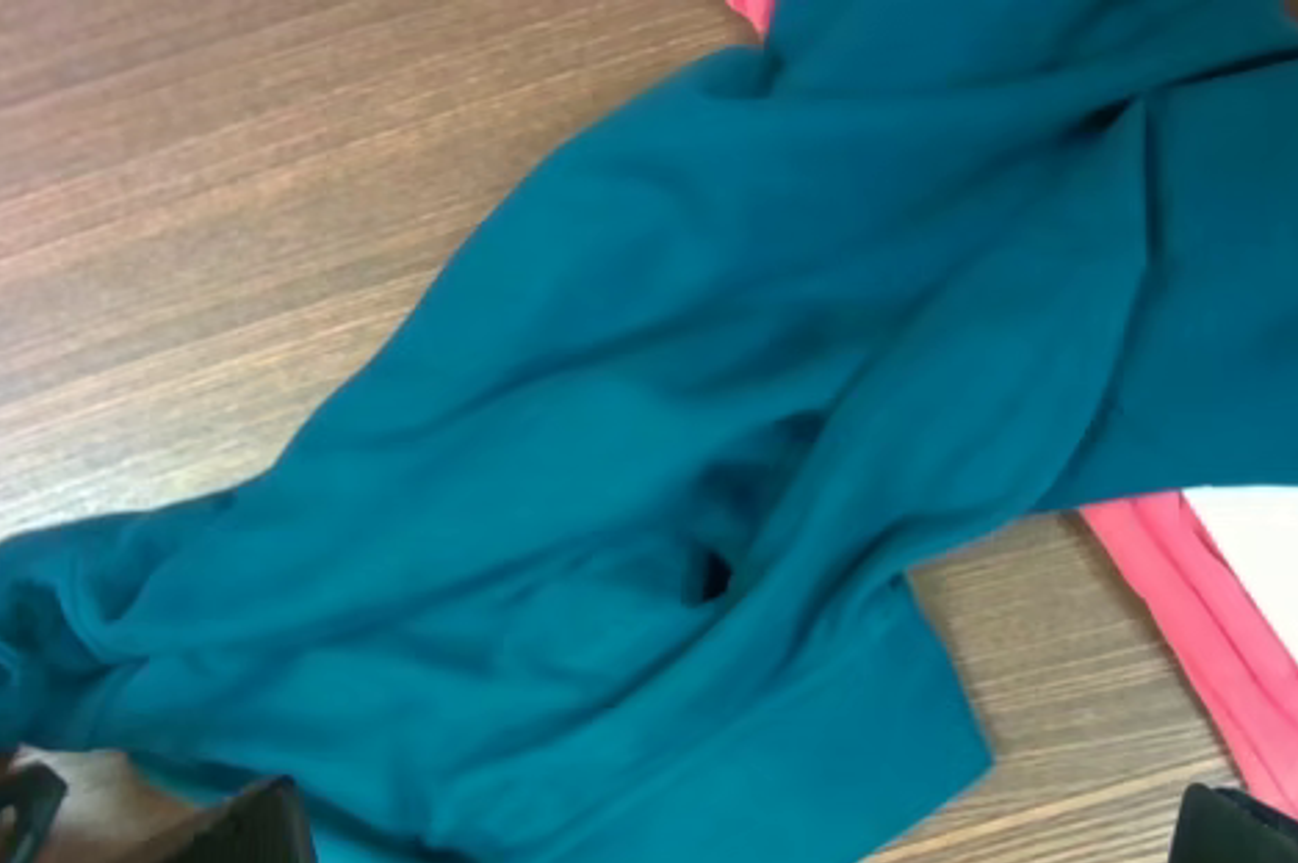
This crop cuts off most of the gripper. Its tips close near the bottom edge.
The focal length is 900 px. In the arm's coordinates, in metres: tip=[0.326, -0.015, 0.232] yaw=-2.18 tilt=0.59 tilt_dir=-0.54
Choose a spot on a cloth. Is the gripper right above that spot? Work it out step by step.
Cloth: at (986, 261)
Going straight down, the gripper lands at: (792, 694)
Offset right in the image ≈ 0.070 m
Offset up in the image ≈ 0.155 m
Image right, in the arm's axes = (cos(yaw), sin(yaw)) = (cos(-2.18), sin(-2.18)) = (-0.572, -0.820)
Image up, in the arm's axes = (-sin(yaw), cos(yaw)) = (0.820, -0.572)
Move = offset right · image right + offset up · image up = 0.070 · (-0.572, -0.820) + 0.155 · (0.820, -0.572) = (0.087, -0.146) m
New position = tip + move = (0.326, -0.015) + (0.087, -0.146) = (0.413, -0.161) m
Length of the move = √(0.087² + (-0.146)²) = 0.170 m
Lined up (within 0.02 m)? 0.170 ≥ 0.02, so no
